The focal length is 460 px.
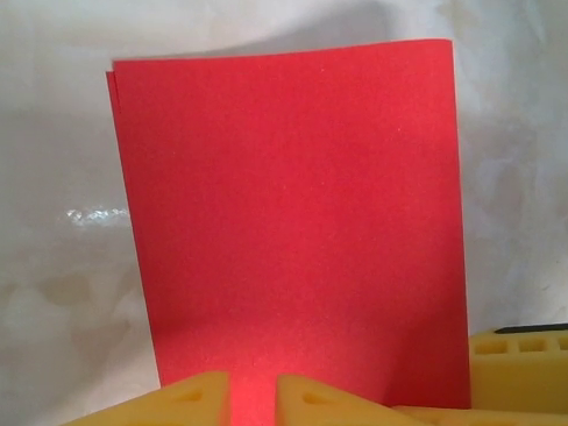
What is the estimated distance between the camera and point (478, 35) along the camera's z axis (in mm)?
165

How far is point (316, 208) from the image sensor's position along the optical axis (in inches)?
4.75

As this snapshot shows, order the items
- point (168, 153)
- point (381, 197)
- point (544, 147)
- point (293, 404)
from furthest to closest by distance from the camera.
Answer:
point (544, 147)
point (381, 197)
point (168, 153)
point (293, 404)

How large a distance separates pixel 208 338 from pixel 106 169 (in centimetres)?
4.7

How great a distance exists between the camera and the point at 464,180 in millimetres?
165

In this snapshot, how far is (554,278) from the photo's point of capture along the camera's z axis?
20.4cm

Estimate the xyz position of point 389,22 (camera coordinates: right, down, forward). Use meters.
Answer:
(0.031, -0.057, 0.140)

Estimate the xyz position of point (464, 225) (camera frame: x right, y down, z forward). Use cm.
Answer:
(6.4, 0.4, 16.6)

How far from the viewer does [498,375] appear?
0.130 metres

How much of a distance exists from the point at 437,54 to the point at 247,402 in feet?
0.344

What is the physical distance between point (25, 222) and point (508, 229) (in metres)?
0.167

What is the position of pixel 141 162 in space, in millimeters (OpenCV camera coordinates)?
(-32, -11, 100)

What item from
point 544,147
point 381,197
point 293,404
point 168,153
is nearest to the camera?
point 293,404

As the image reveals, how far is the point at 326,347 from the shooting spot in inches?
4.86

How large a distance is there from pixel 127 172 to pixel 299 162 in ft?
0.142

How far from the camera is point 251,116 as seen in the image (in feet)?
0.369

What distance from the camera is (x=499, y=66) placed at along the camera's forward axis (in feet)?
0.567

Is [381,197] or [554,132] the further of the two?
[554,132]

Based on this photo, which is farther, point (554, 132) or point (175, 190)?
point (554, 132)

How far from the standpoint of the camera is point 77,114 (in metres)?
0.092

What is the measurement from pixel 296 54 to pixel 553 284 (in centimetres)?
15.8

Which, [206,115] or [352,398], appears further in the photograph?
[206,115]

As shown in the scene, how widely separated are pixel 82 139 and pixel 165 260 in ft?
0.106
